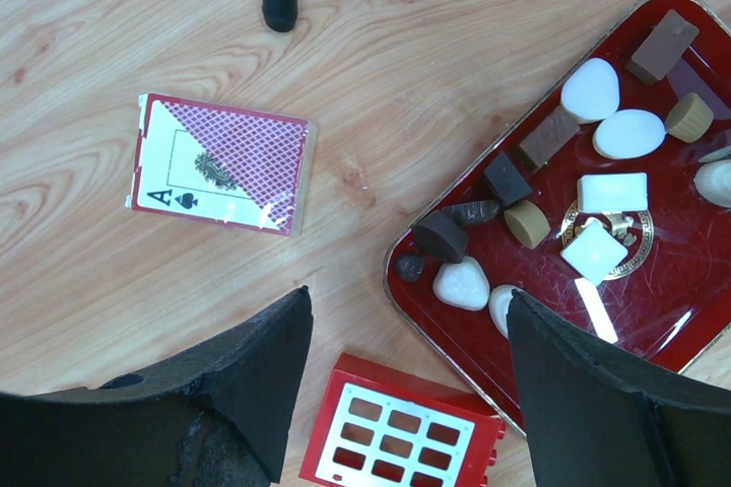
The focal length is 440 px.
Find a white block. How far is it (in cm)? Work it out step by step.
Position in the image: (609, 192)
Endpoints: (578, 194), (647, 191)
Apparent size = √((647 − 578)² + (194 − 191)²) = 69 px
Actual size ≈ 3.9 cm
Depth = focal length × actual size / apparent size = 440 × 3.9 / 69 = 24.9 cm
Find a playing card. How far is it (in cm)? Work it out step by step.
Position in the image: (220, 172)
Endpoints: (137, 150), (305, 179)
Apparent size = √((305 − 137)² + (179 − 150)²) = 170 px
Actual size ≈ 9.4 cm
Depth = focal length × actual size / apparent size = 440 × 9.4 / 170 = 24.3 cm
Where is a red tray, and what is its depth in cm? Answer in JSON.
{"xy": [711, 256], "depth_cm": 26.1}
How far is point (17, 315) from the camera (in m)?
0.26
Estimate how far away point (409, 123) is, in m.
0.26
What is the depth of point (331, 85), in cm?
25.9
